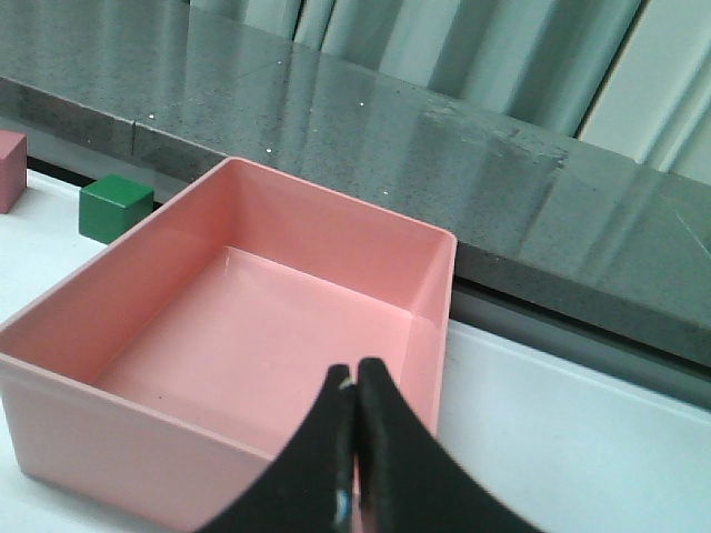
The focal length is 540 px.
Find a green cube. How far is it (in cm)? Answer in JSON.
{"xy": [114, 202], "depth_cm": 50.9}
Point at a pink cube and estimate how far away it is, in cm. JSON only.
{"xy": [13, 143], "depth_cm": 52.8}
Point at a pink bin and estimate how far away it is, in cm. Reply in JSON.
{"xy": [161, 374], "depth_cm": 40.7}
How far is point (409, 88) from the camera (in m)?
1.035
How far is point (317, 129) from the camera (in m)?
0.707
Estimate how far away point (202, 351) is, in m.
0.438
